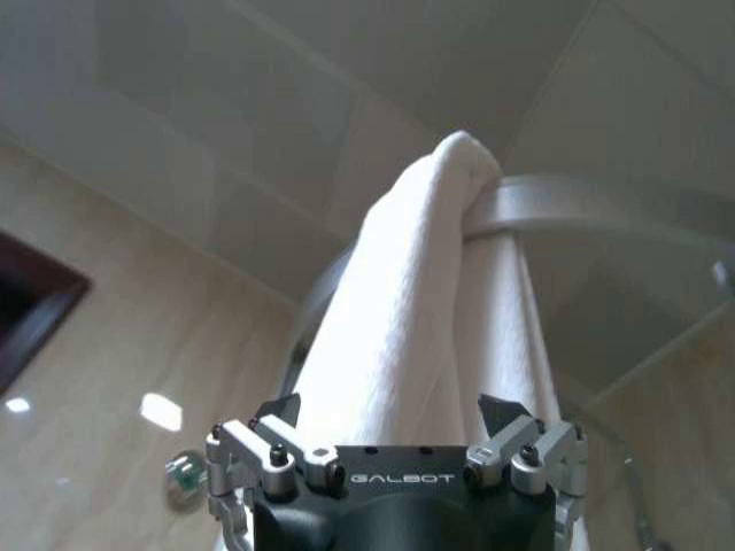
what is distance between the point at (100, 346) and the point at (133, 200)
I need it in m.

0.327

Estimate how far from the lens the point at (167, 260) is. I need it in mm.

1050

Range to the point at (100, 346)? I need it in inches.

35.5

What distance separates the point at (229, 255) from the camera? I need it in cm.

107.8

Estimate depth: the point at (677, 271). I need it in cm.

82.0

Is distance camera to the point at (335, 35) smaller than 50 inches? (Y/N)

Y

